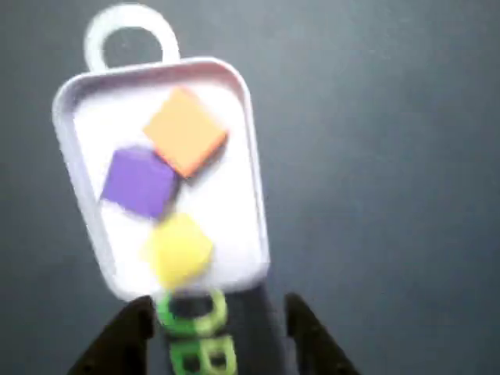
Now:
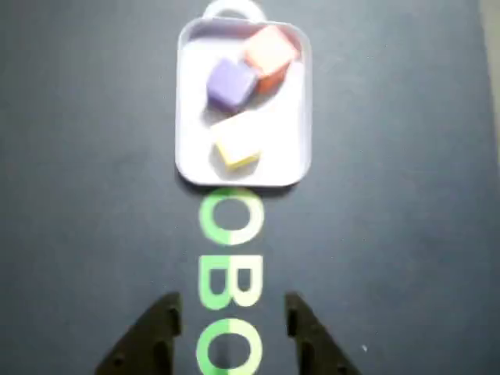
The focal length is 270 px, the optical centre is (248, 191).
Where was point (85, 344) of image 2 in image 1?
out of view
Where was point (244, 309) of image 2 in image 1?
out of view
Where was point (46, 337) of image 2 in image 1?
out of view
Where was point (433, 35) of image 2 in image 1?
out of view
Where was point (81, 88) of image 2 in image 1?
out of view
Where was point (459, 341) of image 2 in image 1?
out of view
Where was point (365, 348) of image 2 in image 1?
out of view
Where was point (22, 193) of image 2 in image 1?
out of view
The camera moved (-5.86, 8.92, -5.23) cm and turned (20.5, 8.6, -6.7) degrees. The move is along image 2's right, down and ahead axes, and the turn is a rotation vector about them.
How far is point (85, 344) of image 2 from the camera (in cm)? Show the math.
Same point in image 1: out of view, so can't triangulate
Estimated depth: about 15.7 cm
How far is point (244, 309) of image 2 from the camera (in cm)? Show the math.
Same point in image 1: out of view, so can't triangulate
Estimated depth: about 17.1 cm
